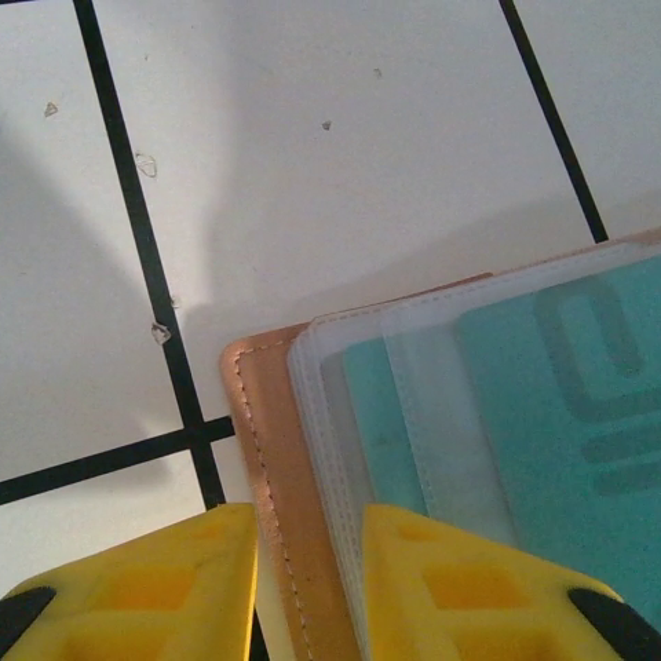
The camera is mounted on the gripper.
### If the goal is clearance from the teal card @ (605, 415), is the correct sideways move for the gripper right or left?
1) left
2) right
1)

### In the picture, would the holder @ (276, 470) be moved right or left to get to the teal card @ (605, 415)?
1) right
2) left
1)

